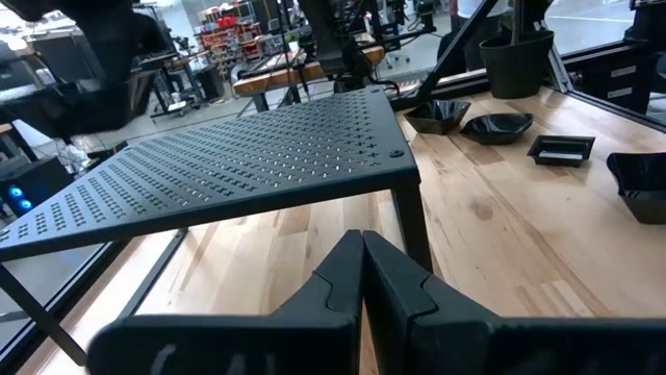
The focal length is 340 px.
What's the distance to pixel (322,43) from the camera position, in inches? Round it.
The depth is 25 inches.
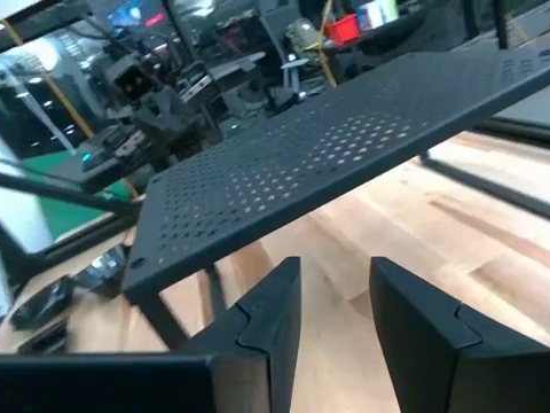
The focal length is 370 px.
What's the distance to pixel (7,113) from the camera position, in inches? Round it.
The depth is 142 inches.
